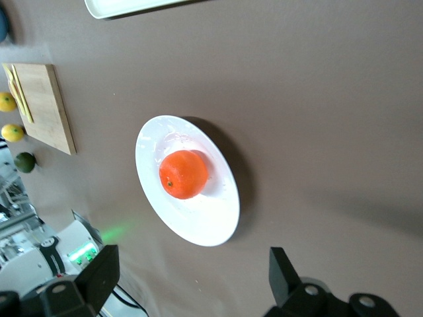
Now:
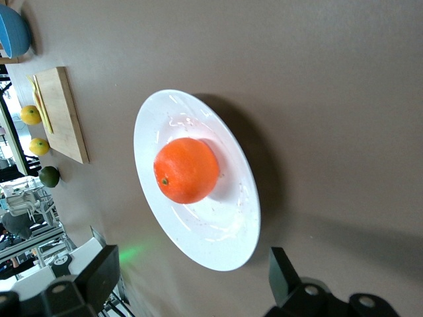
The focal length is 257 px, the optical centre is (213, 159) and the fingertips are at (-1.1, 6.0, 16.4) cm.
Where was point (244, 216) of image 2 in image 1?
[226, 207]
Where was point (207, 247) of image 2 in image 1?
[196, 228]
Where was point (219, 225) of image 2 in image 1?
[206, 212]
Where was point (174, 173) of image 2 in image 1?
[178, 178]
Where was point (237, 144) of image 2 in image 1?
[225, 162]
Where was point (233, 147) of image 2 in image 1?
[222, 162]
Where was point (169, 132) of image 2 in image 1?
[167, 142]
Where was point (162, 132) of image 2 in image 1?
[161, 141]
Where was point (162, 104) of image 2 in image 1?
[163, 123]
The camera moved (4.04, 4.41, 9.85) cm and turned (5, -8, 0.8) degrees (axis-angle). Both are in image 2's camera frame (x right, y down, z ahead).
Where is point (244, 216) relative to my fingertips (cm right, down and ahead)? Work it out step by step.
Match in image 1: (226, 207)
Lens distortion: small
With the camera's turn undone = (226, 207) rotated by (-5, 8, -0.8) degrees = (264, 231)
Parallax in x = 264 - 244 = 20 px
Pixels from centre = 264 - 213 = 51 px
Depth = (focal length × move right - pixels from centre × move ahead) / parallax = (257 × 4.04 - 51 × 9.85) / 20 = (1038.28 - 502.35) / 20 = 535.93 / 20 = 26.8 cm
Right of the camera = (x - centre x) × depth / focal length = (244 - 213) × 26.8 / 257 = 3.2 cm
Down from the camera = (y - centre y) × depth / focal length = (216 - 159) × 26.8 / 257 = 5.9 cm
From the fingertips = (right, down, depth) - fingertips = (3.2, 5.9, 26.8) - (-1.1, 6.0, 16.4) = (4.3, -0.1, 10.4) cm
Between the fingers? no
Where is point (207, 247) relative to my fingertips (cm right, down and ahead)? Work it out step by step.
Match in image 1: (196, 228)
Lens distortion: small
With the camera's turn undone = (196, 228) rotated by (-5, 8, -0.8) degrees = (233, 253)
Parallax in x = 233 - 207 = 26 px
Pixels from centre = 233 - 213 = 20 px
Depth = (focal length × move right - pixels from centre × move ahead) / parallax = (257 × 4.04 - 20 × 9.85) / 26 = (1038.28 - 197) / 26 = 841.28 / 26 = 32.4 cm
Right of the camera = (x - centre x) × depth / focal length = (207 - 213) × 32.4 / 257 = -0.8 cm
Down from the camera = (y - centre y) × depth / focal length = (247 - 159) × 32.4 / 257 = 11.1 cm
From the fingertips = (right, down, depth) - fingertips = (-0.8, 11.1, 32.4) - (-1.1, 6.0, 16.4) = (0.3, 5.1, 16.0) cm
Between the fingers? no
